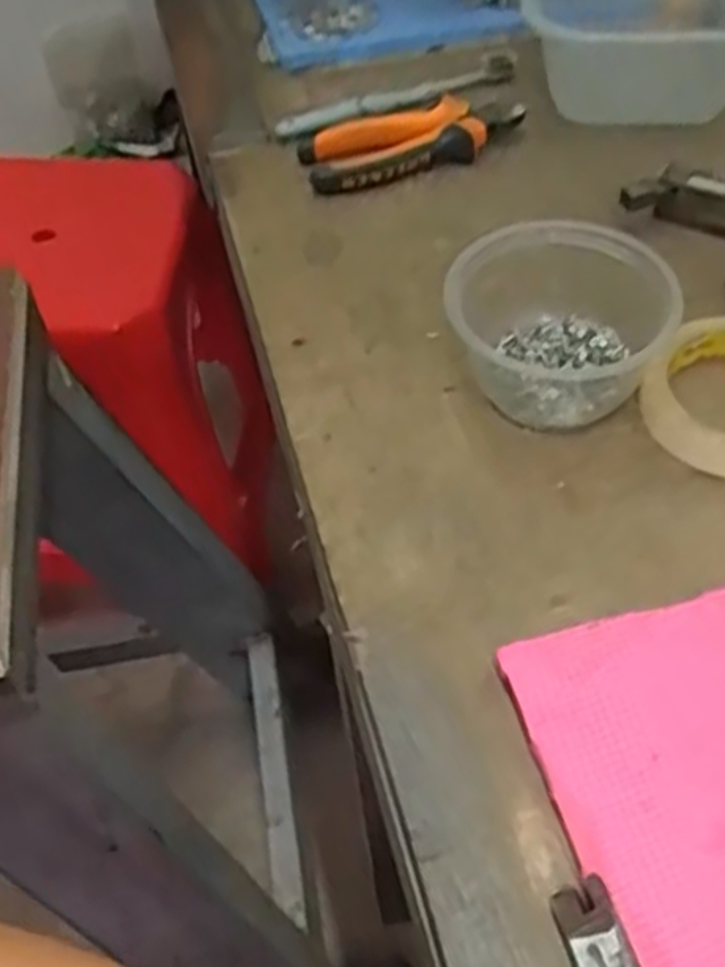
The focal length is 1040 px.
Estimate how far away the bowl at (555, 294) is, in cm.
54.1
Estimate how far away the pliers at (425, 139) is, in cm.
67.5
